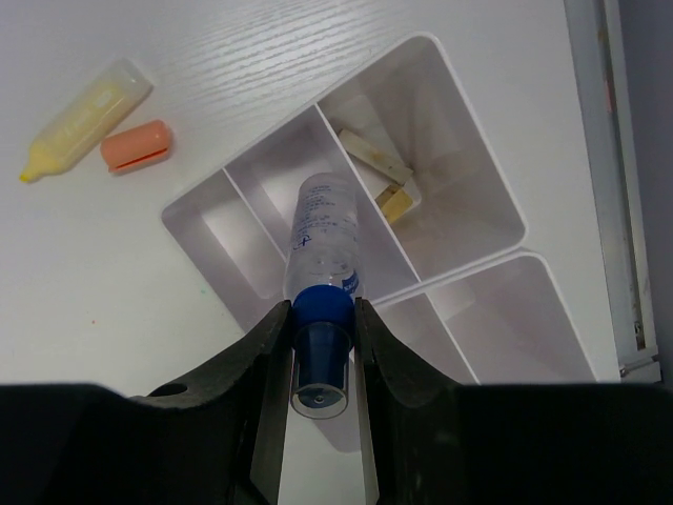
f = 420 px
Report the depth value at pixel 585,230. Measure in inches. A rough figure will do.

13

4 in: is pixel 263,34 farther than that from the camera? (yes/no)

yes

Quick one: depth of pixel 425,314, in inches? A rough figure will do.

8

which is deeper pixel 376,224 or pixel 147,302

pixel 147,302

Checking: how far is pixel 19,314 from my camera right now, in inches? A rough figure will do.

11

Let me know the depth of pixel 26,288. Measure in inches. A rough figure will do.

11

How far apart are pixel 26,288 and pixel 585,230 in real space, point to point, in inches? A rough figure will do.

16

